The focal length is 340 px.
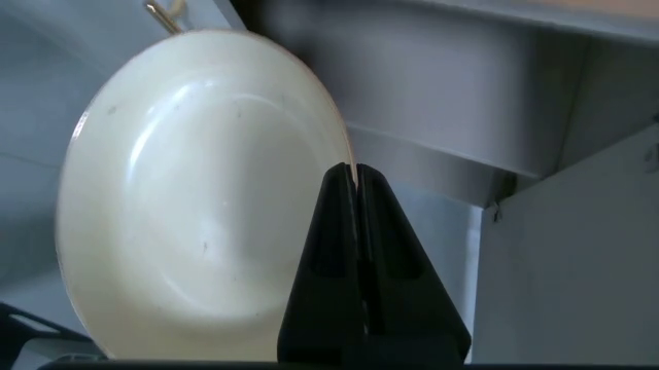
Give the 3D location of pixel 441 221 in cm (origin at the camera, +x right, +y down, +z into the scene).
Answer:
(28.7, 9.9, 87.4)

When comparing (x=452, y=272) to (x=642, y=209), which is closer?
(x=642, y=209)

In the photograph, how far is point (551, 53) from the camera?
500 mm

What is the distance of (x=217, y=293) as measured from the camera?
0.590 ft

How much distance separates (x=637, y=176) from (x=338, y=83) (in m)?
0.408

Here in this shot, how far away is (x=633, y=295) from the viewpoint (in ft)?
0.842

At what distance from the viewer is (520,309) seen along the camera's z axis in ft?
1.555

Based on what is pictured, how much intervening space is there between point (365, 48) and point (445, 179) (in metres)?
0.366

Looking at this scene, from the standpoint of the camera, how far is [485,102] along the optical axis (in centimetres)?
50.6

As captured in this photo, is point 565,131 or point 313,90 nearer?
point 313,90

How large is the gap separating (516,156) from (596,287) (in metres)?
0.226

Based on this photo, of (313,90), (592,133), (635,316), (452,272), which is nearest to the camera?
(313,90)

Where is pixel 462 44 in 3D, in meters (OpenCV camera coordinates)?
(0.207, -0.218, 0.528)

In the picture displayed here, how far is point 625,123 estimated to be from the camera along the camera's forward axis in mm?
319

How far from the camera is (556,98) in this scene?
0.487 metres

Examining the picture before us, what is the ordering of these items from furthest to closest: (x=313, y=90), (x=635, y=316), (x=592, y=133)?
(x=592, y=133) > (x=635, y=316) > (x=313, y=90)

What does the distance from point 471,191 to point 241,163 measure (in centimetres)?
68.3

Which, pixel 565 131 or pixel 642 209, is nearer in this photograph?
pixel 642 209

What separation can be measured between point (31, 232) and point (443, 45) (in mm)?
812

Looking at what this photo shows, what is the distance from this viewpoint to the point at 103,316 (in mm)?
162

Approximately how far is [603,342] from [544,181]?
0.799ft

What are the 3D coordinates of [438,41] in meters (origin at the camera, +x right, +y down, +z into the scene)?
(0.172, -0.226, 0.537)

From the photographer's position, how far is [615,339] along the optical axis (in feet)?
0.888
